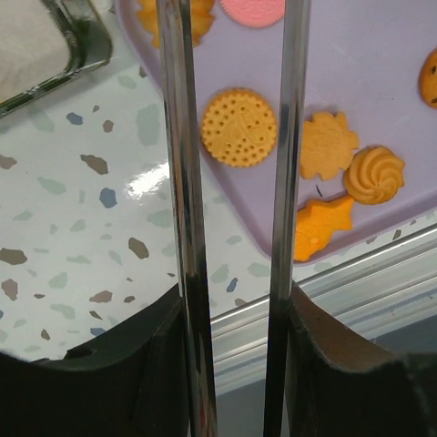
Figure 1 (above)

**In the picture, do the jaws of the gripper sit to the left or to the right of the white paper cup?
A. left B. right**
B. right

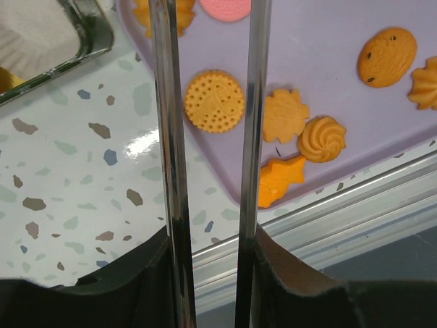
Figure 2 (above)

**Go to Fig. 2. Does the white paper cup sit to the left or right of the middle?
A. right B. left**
B. left

